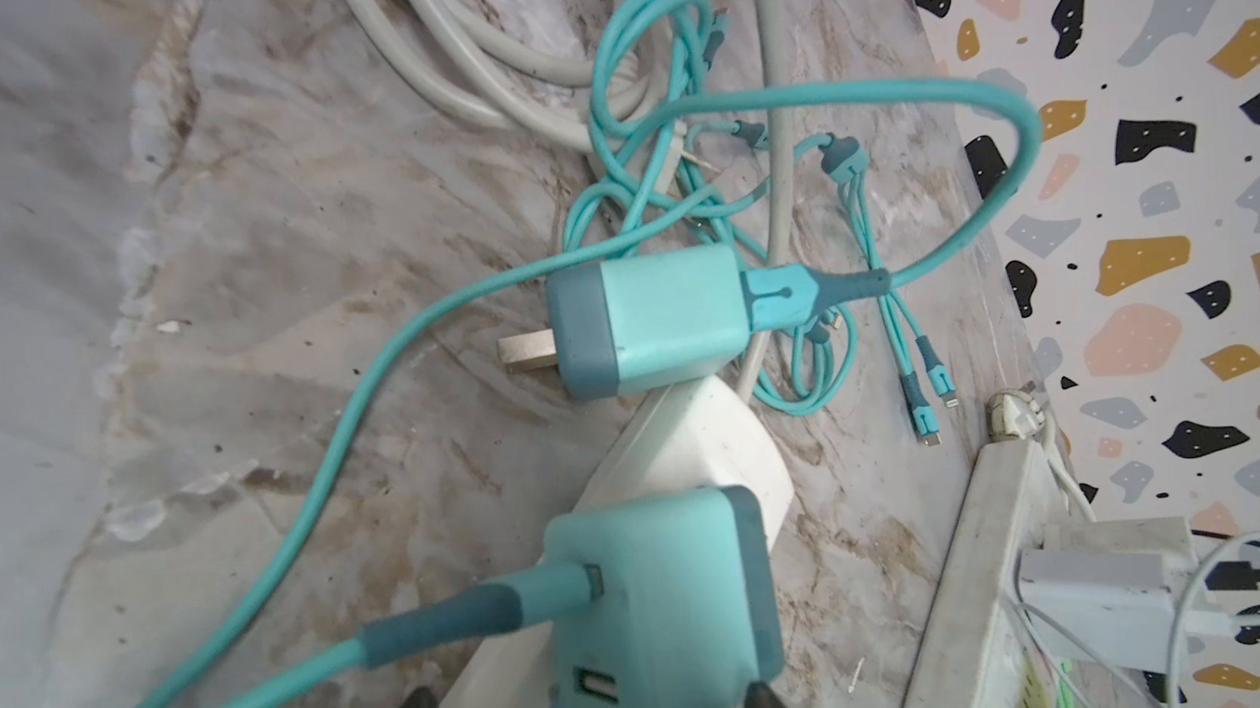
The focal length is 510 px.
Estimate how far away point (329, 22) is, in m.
0.130
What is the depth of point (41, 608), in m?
0.086
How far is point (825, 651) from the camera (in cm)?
20.8
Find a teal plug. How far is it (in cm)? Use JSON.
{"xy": [660, 657], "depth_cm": 9.0}
